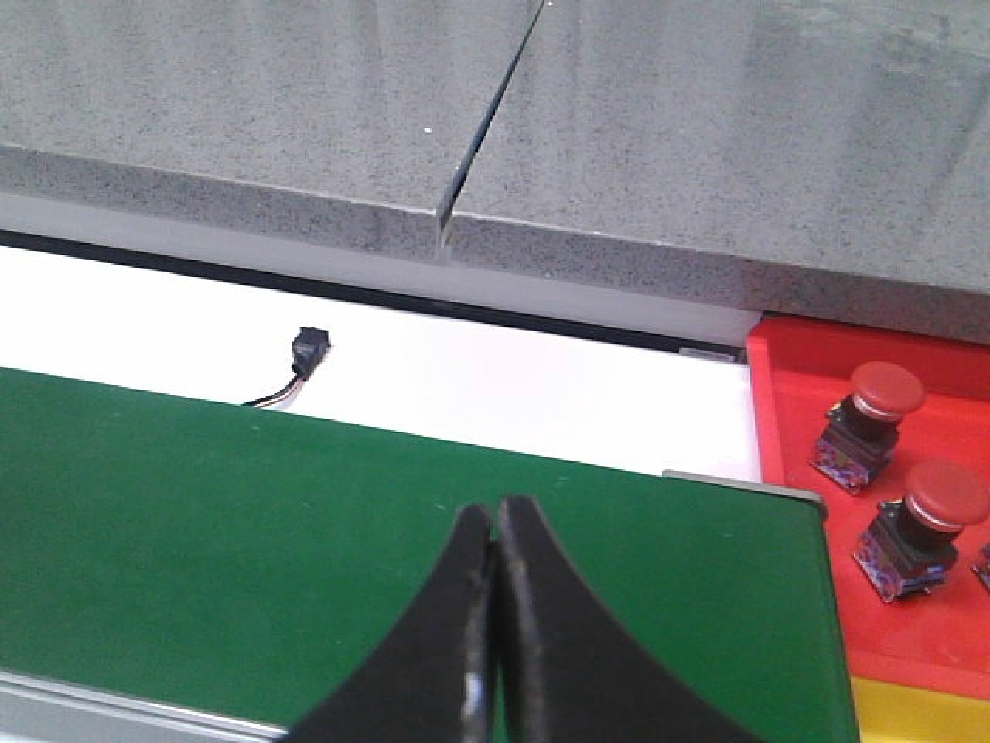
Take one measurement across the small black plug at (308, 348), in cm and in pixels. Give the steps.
Actual size ≈ 3.4 cm
Edge pixels: (295, 372), (320, 329)
Size in pixels = √((320 - 295)² + (372 - 329)²) = 50 px
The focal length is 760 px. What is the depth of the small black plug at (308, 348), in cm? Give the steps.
Distance from the camera = focal length × actual size / size in pixels = 760 × 3.4 / 50 = 51.7 cm
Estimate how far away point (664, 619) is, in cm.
32.0
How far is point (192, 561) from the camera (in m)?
0.327
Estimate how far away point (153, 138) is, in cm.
53.8
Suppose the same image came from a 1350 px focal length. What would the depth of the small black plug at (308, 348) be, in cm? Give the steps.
Distance from the camera = focal length × actual size / size in pixels = 1350 × 3.4 / 50 = 91.8 cm
